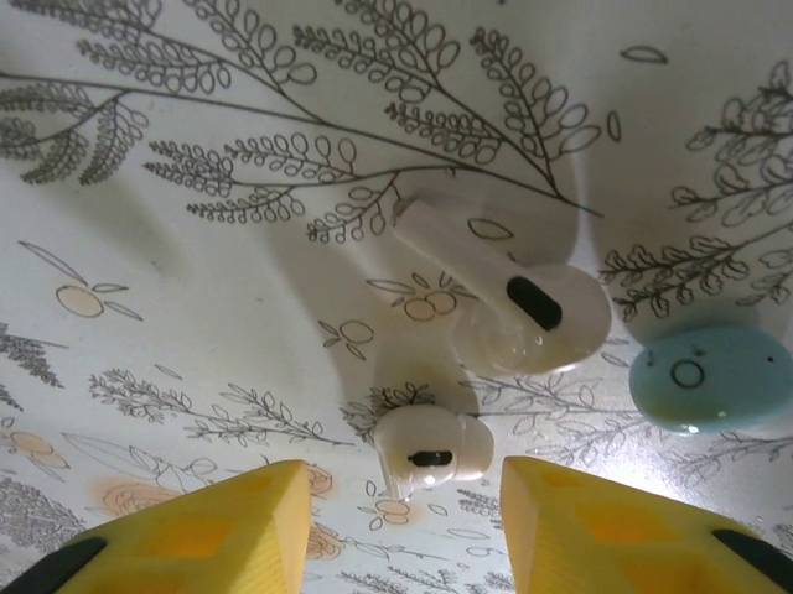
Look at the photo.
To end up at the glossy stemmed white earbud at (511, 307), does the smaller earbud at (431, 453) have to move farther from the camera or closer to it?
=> Closer.
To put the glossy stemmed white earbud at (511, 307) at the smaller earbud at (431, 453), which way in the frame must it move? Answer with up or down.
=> Down.
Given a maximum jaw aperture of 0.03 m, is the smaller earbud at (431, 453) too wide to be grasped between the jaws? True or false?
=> False.
